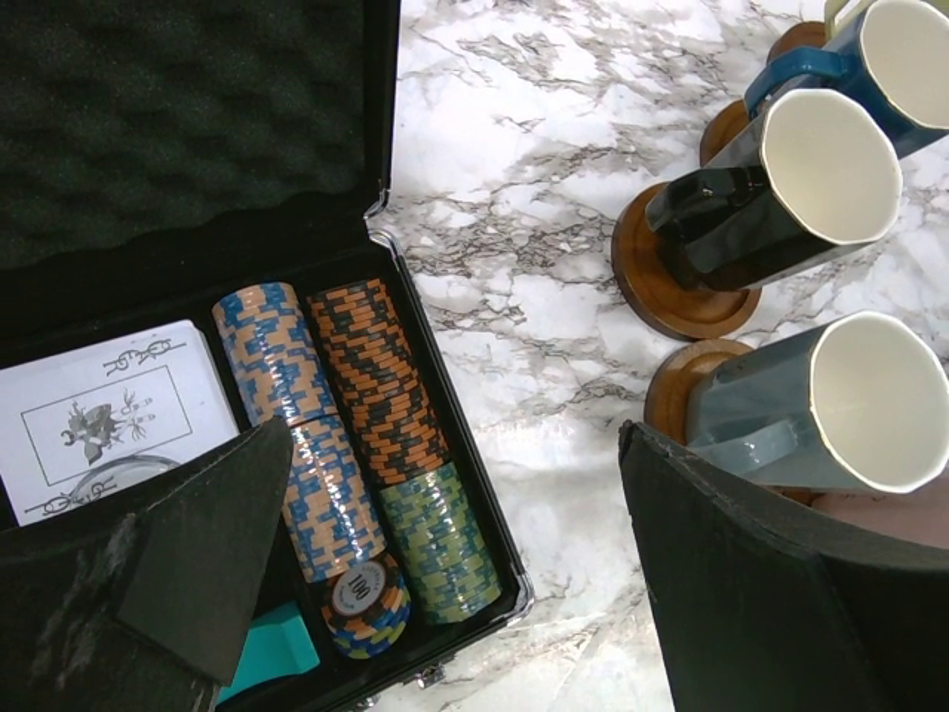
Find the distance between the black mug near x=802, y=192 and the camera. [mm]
The depth is 277 mm.
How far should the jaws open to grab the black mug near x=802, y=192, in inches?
It's about 2.9 in across.
